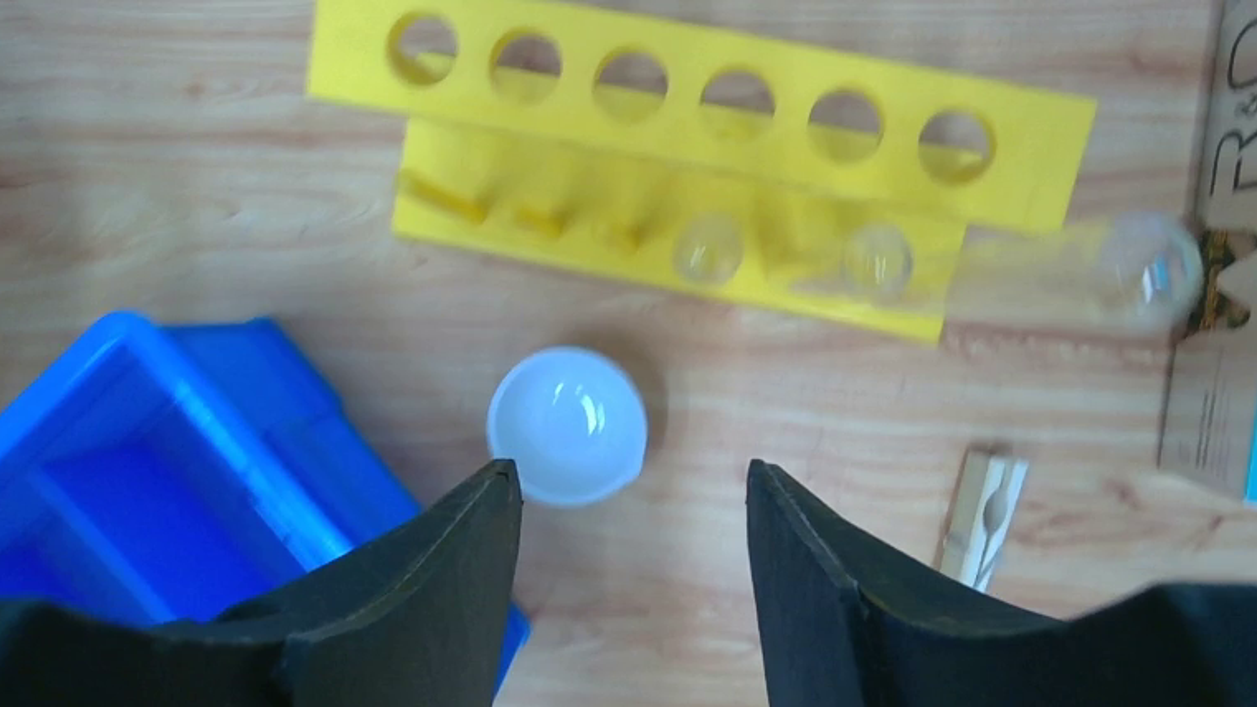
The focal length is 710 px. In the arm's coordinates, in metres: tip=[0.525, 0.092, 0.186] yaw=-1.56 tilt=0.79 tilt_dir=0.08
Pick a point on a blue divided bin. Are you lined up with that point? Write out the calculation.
Blue divided bin: at (174, 478)
Where the gripper would land, going straight down: (647, 405)
Offset right in the image: about -0.217 m
Offset up in the image: about -0.036 m
Image right, in the arm's axes = (cos(yaw), sin(yaw)) = (cos(-1.56), sin(-1.56)) = (0.011, -1.000)
Image up, in the arm's axes = (-sin(yaw), cos(yaw)) = (1.000, 0.011)
Move = offset right * image right + offset up * image up = -0.217 * (0.011, -1.000) + (-0.036) * (1.000, 0.011) = (-0.038, 0.217) m
Target = tip + move = (0.525, 0.092) + (-0.038, 0.217) = (0.487, 0.309) m
Distance to move = sqrt((-0.038)^2 + 0.217^2) = 0.220 m
Lined up (within 0.02 m)? 0.220 >= 0.02, so no
